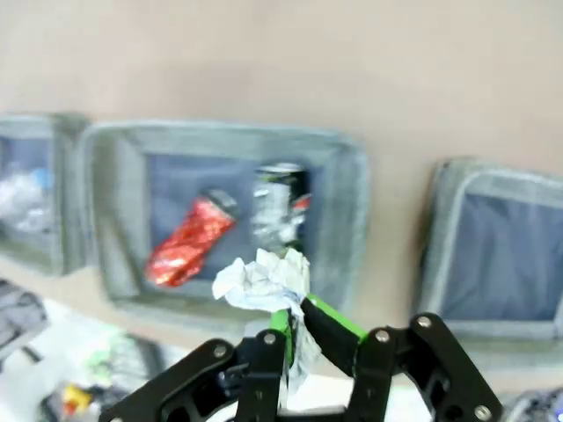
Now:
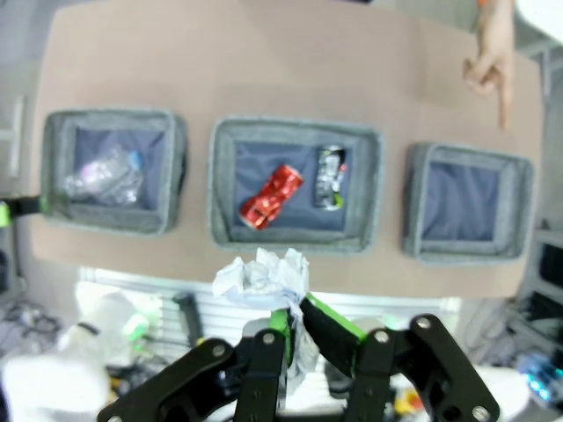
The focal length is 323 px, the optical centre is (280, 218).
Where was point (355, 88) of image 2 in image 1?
[338, 58]
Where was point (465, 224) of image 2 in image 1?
[516, 296]
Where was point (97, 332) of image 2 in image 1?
[34, 360]
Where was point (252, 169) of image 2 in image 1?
[168, 194]
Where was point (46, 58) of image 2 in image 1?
out of view
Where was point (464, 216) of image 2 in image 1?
[516, 285]
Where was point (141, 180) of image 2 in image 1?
[50, 203]
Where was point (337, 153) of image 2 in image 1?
[285, 177]
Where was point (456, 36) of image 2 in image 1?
out of view
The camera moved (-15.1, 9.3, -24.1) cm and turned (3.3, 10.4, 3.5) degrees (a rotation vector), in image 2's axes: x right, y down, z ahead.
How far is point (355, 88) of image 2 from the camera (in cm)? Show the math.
Match in image 1: (338, 58)
Lens distortion: too large to triangulate
Depth by eye ~ 57.3 cm
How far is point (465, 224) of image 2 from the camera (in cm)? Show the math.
Match in image 1: (516, 296)
Lens distortion: too large to triangulate
Depth by eye ~ 61.5 cm
